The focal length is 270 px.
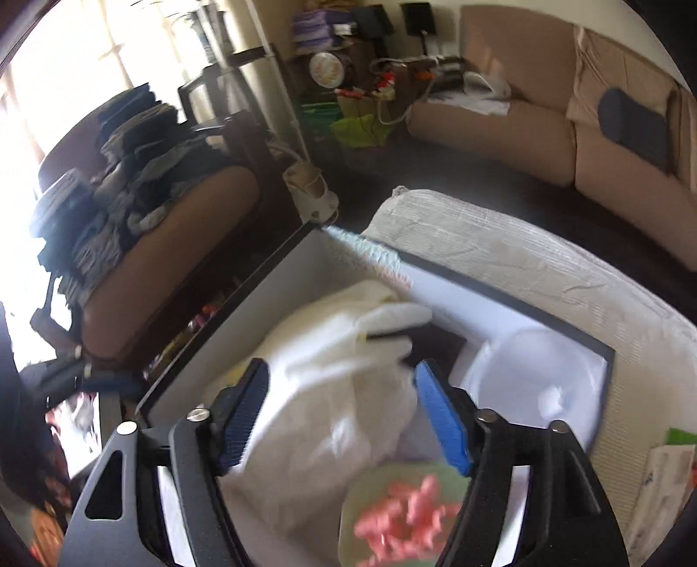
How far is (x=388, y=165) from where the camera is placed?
107.6cm

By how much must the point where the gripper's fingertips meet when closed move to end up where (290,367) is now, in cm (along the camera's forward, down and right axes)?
(7.6, 2.6, -4.3)

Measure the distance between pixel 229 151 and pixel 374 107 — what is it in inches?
24.91

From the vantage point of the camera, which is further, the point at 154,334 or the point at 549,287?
the point at 154,334

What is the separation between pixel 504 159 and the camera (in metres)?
0.644

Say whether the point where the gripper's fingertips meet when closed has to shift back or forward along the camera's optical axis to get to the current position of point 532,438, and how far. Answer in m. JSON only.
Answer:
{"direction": "back", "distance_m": 0.069}

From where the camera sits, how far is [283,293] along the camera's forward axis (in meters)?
0.289

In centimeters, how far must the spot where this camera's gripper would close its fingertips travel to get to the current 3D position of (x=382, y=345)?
9.2

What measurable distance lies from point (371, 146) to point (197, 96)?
2.731 ft

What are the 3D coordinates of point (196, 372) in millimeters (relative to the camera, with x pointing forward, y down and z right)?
(230, 83, -146)

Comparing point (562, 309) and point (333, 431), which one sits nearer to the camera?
point (333, 431)

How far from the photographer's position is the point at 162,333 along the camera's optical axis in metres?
0.652

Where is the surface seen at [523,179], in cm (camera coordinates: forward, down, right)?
(64.0, -33.9, 55.8)

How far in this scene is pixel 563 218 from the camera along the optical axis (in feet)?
1.979

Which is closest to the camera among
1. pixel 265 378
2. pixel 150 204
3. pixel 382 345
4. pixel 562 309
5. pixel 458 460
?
pixel 458 460

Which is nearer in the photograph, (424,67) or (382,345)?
(382,345)

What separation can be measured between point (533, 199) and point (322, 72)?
126.8cm

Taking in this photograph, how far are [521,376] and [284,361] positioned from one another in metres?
0.186

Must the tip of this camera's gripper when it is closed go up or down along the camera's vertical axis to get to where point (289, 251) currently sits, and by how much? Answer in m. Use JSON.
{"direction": "up", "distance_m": 0.076}

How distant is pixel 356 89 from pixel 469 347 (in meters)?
1.287

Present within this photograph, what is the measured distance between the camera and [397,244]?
15.55 inches

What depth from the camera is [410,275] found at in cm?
24.0

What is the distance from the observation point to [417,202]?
1.387 ft

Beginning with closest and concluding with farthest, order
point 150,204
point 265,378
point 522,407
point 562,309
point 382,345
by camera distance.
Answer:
point 265,378, point 522,407, point 382,345, point 562,309, point 150,204

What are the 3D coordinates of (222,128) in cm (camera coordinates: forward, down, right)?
(59.8, -45.2, -33.7)

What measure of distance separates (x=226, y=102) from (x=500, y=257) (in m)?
1.000

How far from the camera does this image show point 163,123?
0.576 meters
